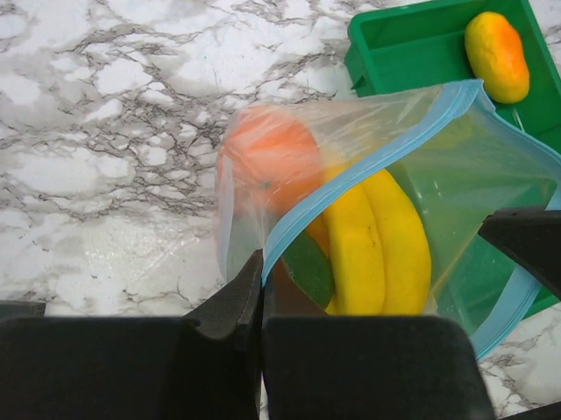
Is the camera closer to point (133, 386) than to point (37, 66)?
Yes.
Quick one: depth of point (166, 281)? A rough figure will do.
0.36 metres.
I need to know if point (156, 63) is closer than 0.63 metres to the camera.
Yes.
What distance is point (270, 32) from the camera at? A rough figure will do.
0.42 metres.
